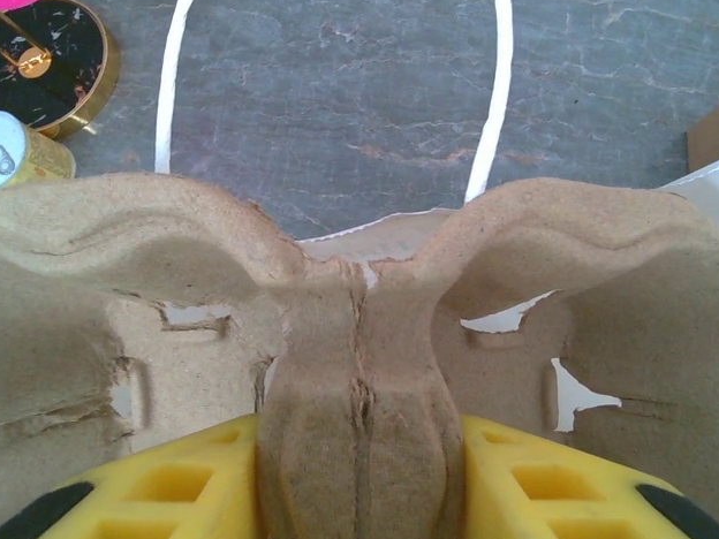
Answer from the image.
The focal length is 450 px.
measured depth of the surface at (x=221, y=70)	17.7 inches
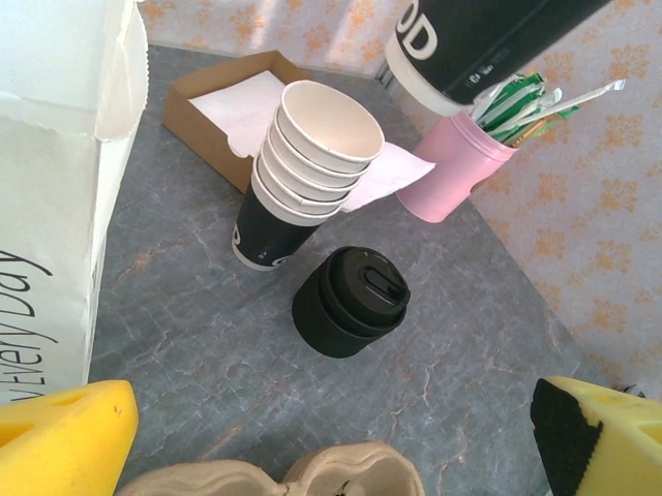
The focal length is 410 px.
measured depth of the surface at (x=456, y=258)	23.4 inches
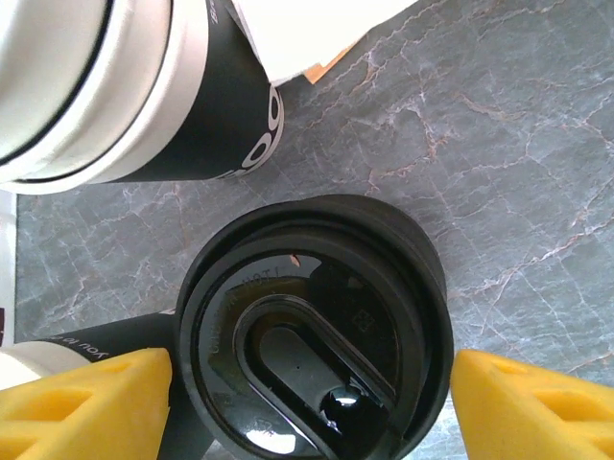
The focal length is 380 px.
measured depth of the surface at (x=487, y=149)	6.6 inches
